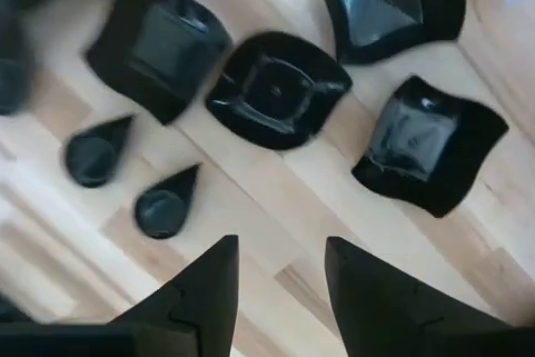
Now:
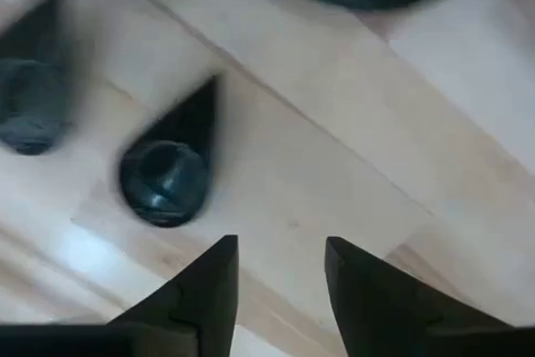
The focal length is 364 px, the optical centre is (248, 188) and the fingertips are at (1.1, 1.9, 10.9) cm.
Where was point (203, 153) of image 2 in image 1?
[185, 200]
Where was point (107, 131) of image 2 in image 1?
[135, 182]
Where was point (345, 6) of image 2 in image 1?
[263, 146]
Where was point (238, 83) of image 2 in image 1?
[209, 169]
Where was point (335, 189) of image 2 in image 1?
[255, 228]
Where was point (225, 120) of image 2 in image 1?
[200, 185]
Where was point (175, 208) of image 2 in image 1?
[164, 228]
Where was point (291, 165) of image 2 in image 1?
[232, 212]
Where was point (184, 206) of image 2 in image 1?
[170, 227]
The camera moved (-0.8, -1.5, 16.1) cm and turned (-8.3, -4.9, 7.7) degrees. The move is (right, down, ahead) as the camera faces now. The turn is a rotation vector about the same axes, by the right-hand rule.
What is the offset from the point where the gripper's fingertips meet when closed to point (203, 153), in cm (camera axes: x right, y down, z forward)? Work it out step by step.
In image 1: (185, 200)
Lens distortion: small, but the parallax is too slight for a reliable depth
Depth ≈ 17.8 cm
Right of the camera = (x - centre x) * depth / focal length = (203 - 248) * 17.8 / 364 = -2.2 cm
Down from the camera = (y - centre y) * depth / focal length = (153 - 188) * 17.8 / 364 = -1.7 cm
Offset = (right, down, depth) - fingertips = (-2.2, -1.7, 17.8) - (1.1, 1.9, 10.9) = (-3.3, -3.6, 6.9) cm
If I closed now, would that point be between the fingertips? no
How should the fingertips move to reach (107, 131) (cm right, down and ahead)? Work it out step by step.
In image 1: (135, 182)
Lens distortion: small
With the camera's turn undone = (135, 182) rotated by (8.3, 4.9, -7.7) degrees = (164, 143)
Shift in x = 164 - 107 = 57 px
Pixels from centre = 164 - 248 = -84 px
Depth = (focal length * move right - pixels from centre * move ahead) / shift = (364 * (-0.8) - (-84) * 16.1) / 57 = (-291.2 - (-1352.4)) / 57 = 1061.2 / 57 = 18.6 cm
Right of the camera = (x - centre x) * depth / focal length = (107 - 248) * 18.6 / 364 = -7.2 cm
Down from the camera = (y - centre y) * depth / focal length = (131 - 188) * 18.6 / 364 = -2.9 cm
Offset = (right, down, depth) - fingertips = (-7.2, -2.9, 18.6) - (1.1, 1.9, 10.9) = (-8.3, -4.8, 7.7) cm
If I closed now, would that point be between the fingertips? no
